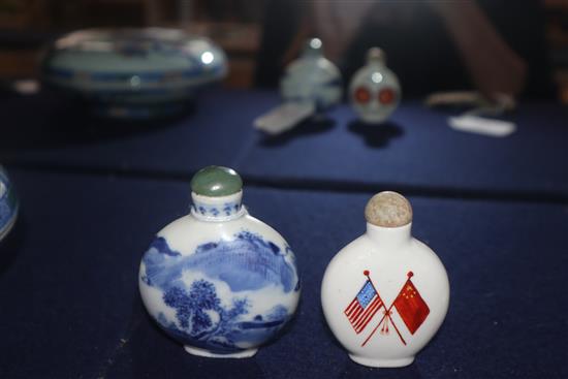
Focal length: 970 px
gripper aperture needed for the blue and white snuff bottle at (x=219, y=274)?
About 2 inches
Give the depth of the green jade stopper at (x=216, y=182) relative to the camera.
About 14 inches
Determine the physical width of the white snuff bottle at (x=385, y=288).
About 2 inches
